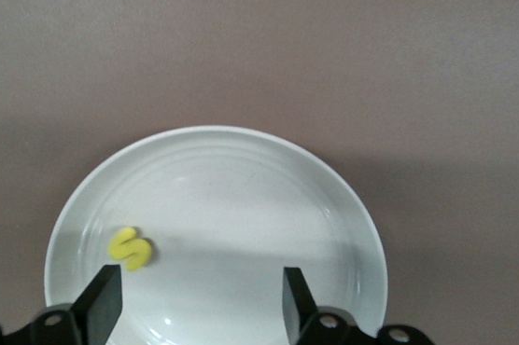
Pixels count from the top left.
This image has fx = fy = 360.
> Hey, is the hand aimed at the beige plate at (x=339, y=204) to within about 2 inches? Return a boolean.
false
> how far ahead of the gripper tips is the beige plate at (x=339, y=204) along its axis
4.6 centimetres
